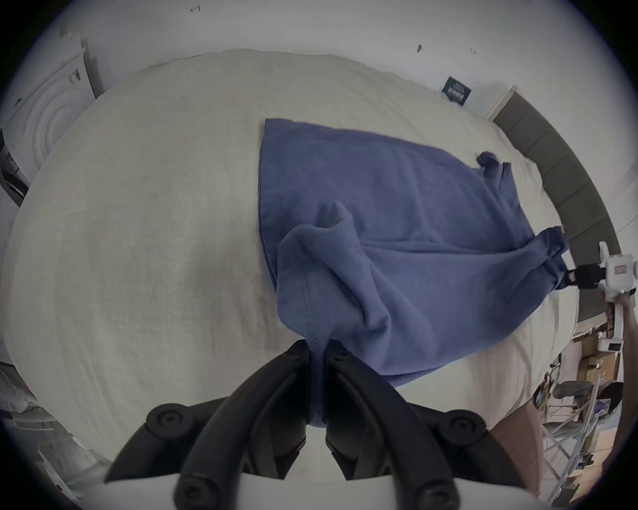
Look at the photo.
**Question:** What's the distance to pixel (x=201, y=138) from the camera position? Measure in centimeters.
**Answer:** roughly 22.1 centimeters

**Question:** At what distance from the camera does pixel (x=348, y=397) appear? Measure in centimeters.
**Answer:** roughly 6.3 centimeters

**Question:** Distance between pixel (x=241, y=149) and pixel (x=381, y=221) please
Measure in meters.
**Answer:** roughly 0.196 meters

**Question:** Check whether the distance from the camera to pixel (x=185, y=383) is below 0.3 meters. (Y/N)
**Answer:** Y

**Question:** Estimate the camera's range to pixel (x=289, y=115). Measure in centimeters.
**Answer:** roughly 26.8 centimeters

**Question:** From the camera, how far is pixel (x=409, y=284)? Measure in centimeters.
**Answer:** roughly 18.9 centimeters

